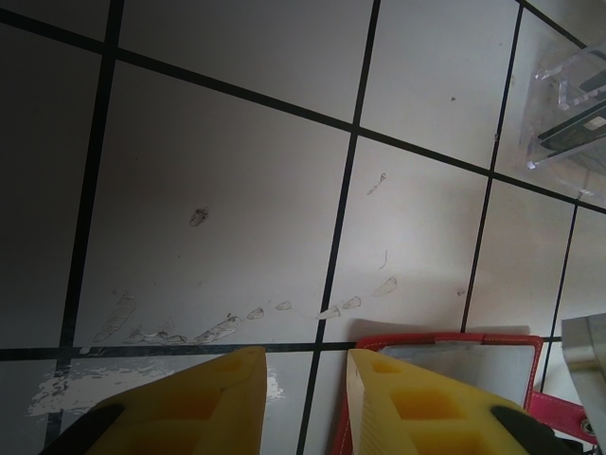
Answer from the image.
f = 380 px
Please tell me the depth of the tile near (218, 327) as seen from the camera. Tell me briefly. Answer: Looks like 14.7cm.
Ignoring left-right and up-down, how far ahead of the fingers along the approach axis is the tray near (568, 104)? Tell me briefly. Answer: 15.1cm ahead.
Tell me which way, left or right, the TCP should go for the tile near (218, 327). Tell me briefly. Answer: left
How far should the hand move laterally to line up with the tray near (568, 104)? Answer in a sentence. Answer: I'd say 14.9cm to the right.
